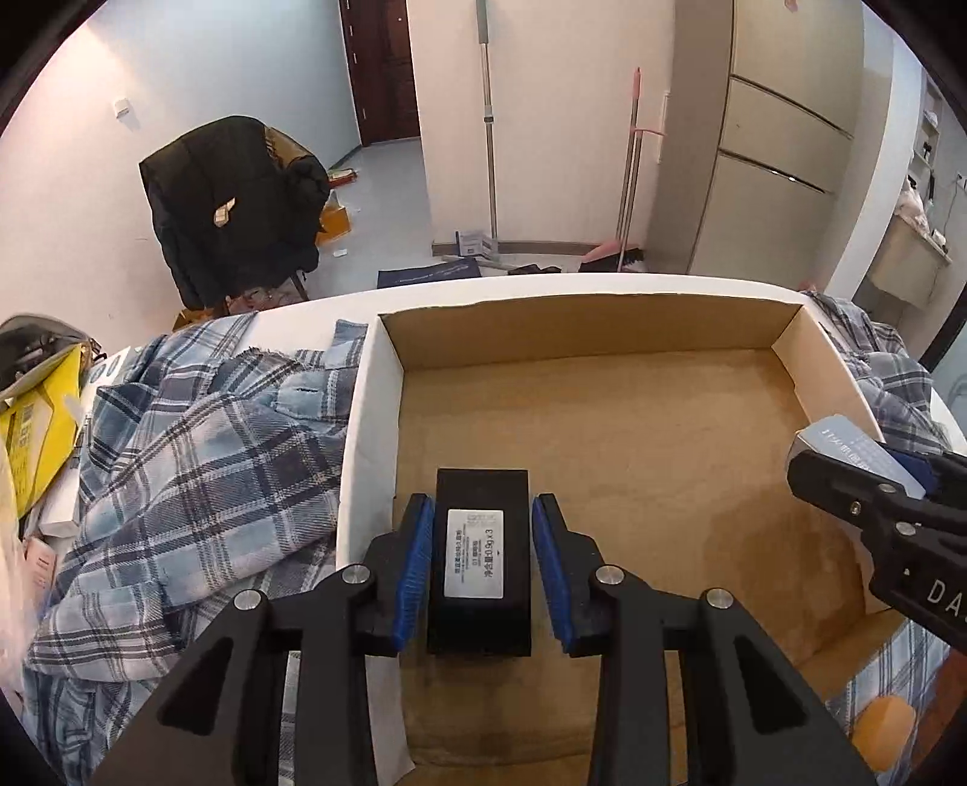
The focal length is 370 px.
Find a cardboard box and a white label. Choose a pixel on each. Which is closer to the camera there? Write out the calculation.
Cardboard box: at (659, 410), depth ≈ 16.2 cm
White label: at (475, 533), depth ≈ 11.7 cm
Comparison: 11.7 < 16.2
Answer: white label
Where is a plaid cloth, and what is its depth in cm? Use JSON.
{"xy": [213, 457], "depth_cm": 13.9}
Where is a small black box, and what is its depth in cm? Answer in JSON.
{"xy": [478, 612], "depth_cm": 10.3}
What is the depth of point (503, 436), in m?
0.157
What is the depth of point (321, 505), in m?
0.144
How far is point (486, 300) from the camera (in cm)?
15.0
